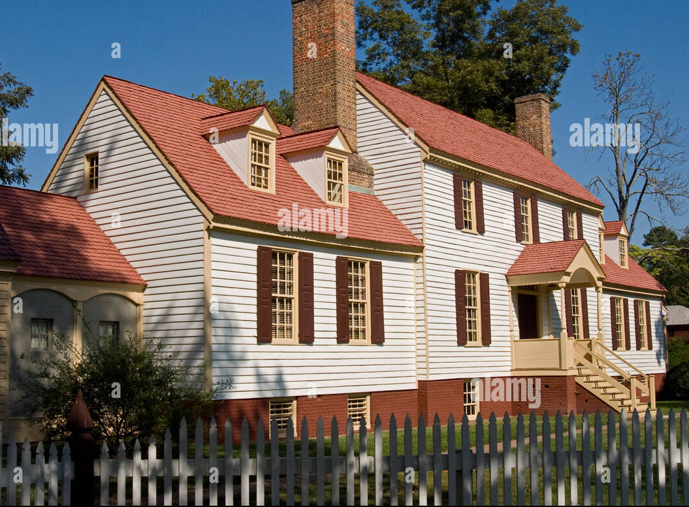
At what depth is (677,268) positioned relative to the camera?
7094 cm

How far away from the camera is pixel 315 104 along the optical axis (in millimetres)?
24132

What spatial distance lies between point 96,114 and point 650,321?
27427mm

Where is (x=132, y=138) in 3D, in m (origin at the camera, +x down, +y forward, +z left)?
(-2.68, 19.78, 4.96)

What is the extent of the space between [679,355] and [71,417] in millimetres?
39345

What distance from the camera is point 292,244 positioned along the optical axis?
19610 mm

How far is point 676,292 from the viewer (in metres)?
80.3

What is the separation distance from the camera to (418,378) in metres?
23.4

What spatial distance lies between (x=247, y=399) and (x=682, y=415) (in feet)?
34.6

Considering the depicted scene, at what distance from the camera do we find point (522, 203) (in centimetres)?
2937

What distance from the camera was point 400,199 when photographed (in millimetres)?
24416

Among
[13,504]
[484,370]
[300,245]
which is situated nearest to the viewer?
[13,504]

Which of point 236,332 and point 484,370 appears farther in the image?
point 484,370

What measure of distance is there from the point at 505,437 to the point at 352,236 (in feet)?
44.5

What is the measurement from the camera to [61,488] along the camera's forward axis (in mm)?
6973

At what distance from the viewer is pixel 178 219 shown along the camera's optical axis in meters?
18.3

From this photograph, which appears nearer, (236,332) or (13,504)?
(13,504)

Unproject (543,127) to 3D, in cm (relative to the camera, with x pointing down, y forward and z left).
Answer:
(-527, 3614, -835)

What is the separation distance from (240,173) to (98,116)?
4.01 m

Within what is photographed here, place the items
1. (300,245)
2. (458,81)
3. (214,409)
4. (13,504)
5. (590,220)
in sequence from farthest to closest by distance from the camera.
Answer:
(458,81) → (590,220) → (300,245) → (214,409) → (13,504)

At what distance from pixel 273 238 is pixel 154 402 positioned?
6.75 m

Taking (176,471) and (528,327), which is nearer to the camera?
(176,471)

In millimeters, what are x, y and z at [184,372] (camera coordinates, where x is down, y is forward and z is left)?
(2364, 16930, 3191)
